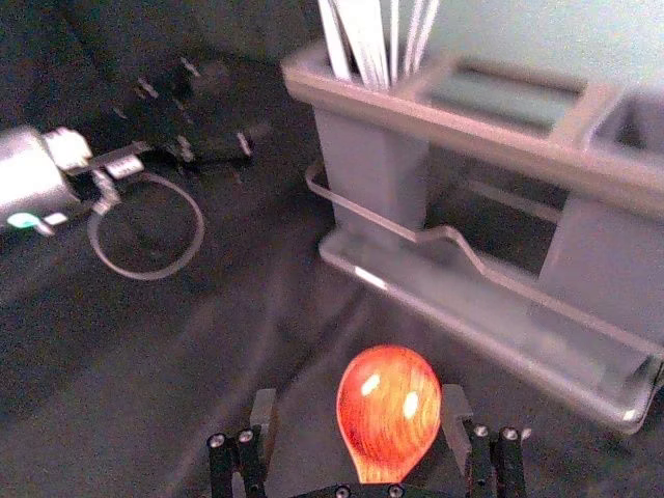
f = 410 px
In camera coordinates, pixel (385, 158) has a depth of 9.3 in.
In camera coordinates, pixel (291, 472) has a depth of 9.6 in.
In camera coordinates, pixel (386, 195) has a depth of 10.1 in.
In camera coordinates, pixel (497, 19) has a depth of 26.6 in.
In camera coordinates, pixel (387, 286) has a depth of 12.0 in.
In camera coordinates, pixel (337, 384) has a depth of 10.9 in.
